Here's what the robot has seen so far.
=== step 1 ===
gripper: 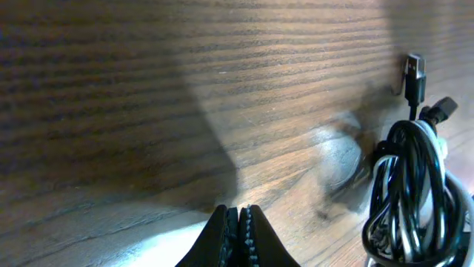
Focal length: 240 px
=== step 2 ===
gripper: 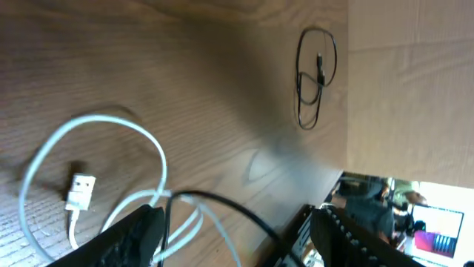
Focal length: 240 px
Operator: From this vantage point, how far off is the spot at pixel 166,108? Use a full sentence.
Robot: By my estimate, the spot at pixel 166,108 is 23 cm from the camera.
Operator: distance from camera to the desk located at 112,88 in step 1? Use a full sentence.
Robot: The distance from the camera to the desk located at 112,88 in step 1 is 6 cm.
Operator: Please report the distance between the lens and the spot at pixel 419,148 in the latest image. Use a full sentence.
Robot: Measured from the camera, the spot at pixel 419,148 in the latest image is 71 cm away.
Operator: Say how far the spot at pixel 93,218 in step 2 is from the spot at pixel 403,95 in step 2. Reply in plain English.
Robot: Straight-line distance, the spot at pixel 93,218 in step 2 to the spot at pixel 403,95 in step 2: 80 cm.
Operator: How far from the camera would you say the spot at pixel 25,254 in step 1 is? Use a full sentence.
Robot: The distance from the camera to the spot at pixel 25,254 in step 1 is 6 cm.
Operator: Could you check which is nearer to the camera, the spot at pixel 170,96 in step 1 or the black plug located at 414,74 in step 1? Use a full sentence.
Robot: Of the spot at pixel 170,96 in step 1 and the black plug located at 414,74 in step 1, the lower depth value goes to the spot at pixel 170,96 in step 1.
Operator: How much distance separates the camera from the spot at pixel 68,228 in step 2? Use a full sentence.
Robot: The photo places the spot at pixel 68,228 in step 2 at a depth of 18 cm.
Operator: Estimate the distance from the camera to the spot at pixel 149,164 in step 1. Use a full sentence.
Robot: The spot at pixel 149,164 in step 1 has a depth from the camera of 8 cm.
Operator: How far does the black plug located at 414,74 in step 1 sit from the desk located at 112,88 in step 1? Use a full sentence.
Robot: The straight-line distance between the desk located at 112,88 in step 1 and the black plug located at 414,74 in step 1 is 17 cm.
